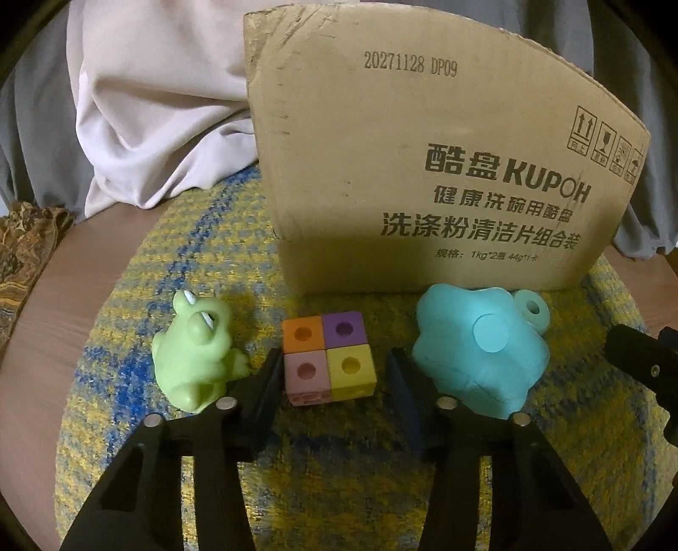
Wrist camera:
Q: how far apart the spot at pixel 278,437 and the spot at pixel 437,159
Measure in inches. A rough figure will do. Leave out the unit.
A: 5
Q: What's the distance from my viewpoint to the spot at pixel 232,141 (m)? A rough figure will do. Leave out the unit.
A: 0.28
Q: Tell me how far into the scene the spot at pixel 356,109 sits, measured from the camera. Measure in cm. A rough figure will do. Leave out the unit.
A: 8
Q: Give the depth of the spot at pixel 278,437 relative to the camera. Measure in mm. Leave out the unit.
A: 106
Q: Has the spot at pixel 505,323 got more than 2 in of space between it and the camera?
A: Yes.
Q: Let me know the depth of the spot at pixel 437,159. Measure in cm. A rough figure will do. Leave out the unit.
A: 9
